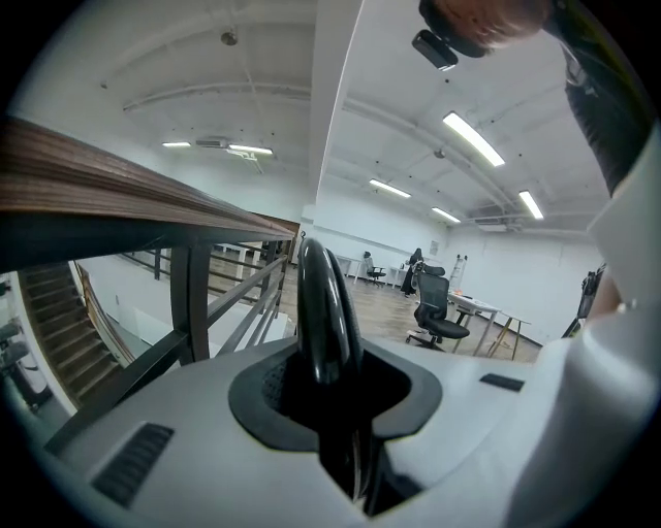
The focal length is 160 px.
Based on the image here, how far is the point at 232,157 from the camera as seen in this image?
412.8 cm

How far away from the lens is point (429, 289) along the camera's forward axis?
1818 mm

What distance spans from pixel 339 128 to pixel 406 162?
71.92 inches

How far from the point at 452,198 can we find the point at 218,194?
25.512 feet

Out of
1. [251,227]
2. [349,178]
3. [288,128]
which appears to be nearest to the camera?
[251,227]

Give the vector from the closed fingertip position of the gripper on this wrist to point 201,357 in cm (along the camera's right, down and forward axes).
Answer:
(-25.9, 13.7, 11.5)

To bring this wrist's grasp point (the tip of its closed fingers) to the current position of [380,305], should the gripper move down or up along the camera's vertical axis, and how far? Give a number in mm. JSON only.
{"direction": "down", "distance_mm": 930}

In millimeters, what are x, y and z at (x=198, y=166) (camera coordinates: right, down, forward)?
(-4752, -3411, 4147)

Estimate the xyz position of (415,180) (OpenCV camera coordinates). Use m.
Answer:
(2.485, -2.320, 3.934)

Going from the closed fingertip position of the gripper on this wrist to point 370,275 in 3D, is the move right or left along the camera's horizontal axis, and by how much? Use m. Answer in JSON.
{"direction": "right", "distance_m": 1.366}

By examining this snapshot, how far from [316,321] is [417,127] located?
352.4 cm

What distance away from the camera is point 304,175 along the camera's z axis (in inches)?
186.38

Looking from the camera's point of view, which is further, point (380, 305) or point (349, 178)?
point (349, 178)

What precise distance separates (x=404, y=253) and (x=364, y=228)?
1.893 m

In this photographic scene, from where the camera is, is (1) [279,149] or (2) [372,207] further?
(2) [372,207]

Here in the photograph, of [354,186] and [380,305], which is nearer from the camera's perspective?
[380,305]

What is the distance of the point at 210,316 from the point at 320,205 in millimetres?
5148

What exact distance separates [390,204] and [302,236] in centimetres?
335.0

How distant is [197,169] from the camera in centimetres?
416.6

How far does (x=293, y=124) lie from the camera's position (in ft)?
9.016

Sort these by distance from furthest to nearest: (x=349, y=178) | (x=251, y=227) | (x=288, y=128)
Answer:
(x=349, y=178), (x=288, y=128), (x=251, y=227)

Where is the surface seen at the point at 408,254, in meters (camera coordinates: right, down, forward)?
(3.026, -0.242, 5.674)

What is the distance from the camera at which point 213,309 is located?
0.921 feet

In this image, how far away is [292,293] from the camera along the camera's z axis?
2.686 metres

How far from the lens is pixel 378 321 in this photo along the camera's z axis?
7.834 feet

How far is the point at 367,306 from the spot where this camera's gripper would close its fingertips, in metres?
3.068

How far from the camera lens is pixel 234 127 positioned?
9.364 feet
